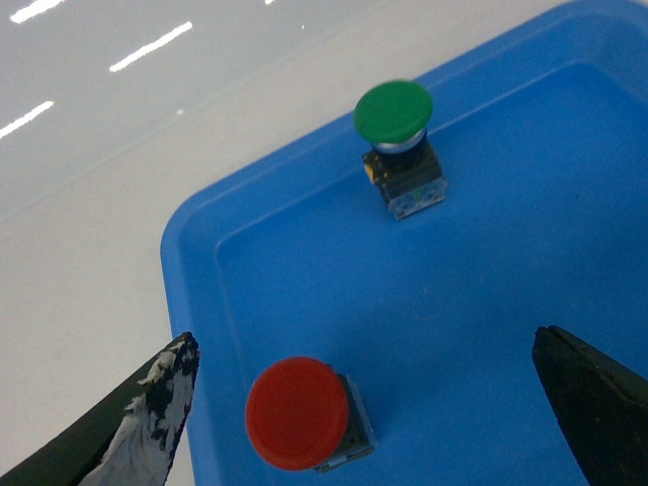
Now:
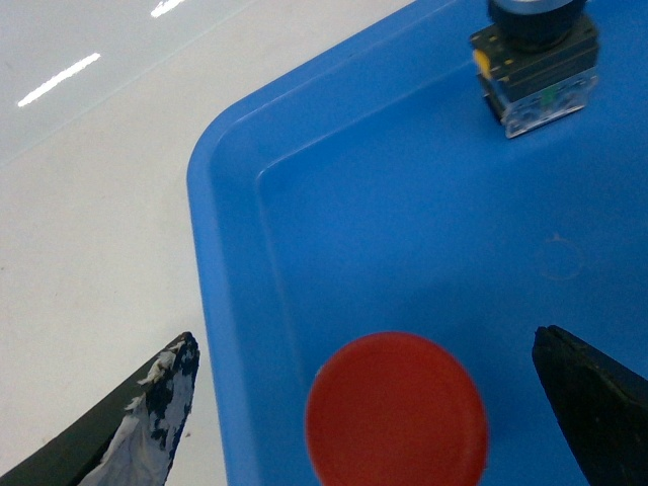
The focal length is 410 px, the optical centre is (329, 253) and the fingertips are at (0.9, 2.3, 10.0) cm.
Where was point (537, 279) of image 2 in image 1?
[414, 320]
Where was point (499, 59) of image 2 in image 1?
[379, 173]
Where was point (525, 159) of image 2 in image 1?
[408, 233]
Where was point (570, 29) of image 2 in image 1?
[421, 156]
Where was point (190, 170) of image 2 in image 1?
[163, 241]
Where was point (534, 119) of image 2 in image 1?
[411, 208]
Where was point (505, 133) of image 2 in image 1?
[394, 216]
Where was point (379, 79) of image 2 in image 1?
[304, 176]
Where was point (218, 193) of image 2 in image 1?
[185, 260]
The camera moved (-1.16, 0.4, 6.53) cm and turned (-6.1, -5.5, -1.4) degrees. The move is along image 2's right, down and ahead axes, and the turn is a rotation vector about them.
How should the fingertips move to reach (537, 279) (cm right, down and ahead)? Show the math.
Same point in image 1: (414, 320)
Lens distortion: small
Corrected for the turn = (414, 320) rotated by (6.1, 5.5, 1.4) degrees = (454, 279)
Disparity in x = 454 - 537 = -83 px
Pixels from centre = 454 - 329 = 125 px
Depth = (focal length * move right - pixels from centre * move ahead) / disparity = (410 * (-1.16) - 125 * 6.53) / (-83) = (-475.6 - 816.25) / (-83) = -1291.85 / (-83) = 15.6 cm
Right of the camera = (x - centre x) * depth / focal length = (537 - 329) * 15.6 / 410 = 7.9 cm
Down from the camera = (y - centre y) * depth / focal length = (279 - 253) * 15.6 / 410 = 1.0 cm
Offset = (right, down, depth) - fingertips = (7.9, 1.0, 15.6) - (0.9, 2.3, 10.0) = (7.0, -1.3, 5.6) cm
Would the fingertips close on that exact spot? no
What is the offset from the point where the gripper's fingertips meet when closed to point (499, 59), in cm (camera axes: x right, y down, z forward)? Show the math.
Same point in image 1: (379, 173)
Lens distortion: small
Corrected for the turn = (379, 173) rotated by (6.1, 5.5, 1.4) degrees = (424, 127)
Disparity in x = 424 - 499 = -75 px
Pixels from centre = 424 - 329 = 95 px
Depth = (focal length * move right - pixels from centre * move ahead) / disparity = (410 * (-1.16) - 95 * 6.53) / (-75) = (-475.6 - 620.35) / (-75) = -1095.95 / (-75) = 14.6 cm
Right of the camera ~ 6.2 cm
Down from the camera ~ -7.1 cm
Offset = (right, down, depth) - fingertips = (6.2, -7.1, 14.6) - (0.9, 2.3, 10.0) = (5.3, -9.4, 4.6) cm
Would the fingertips close on that exact spot? no
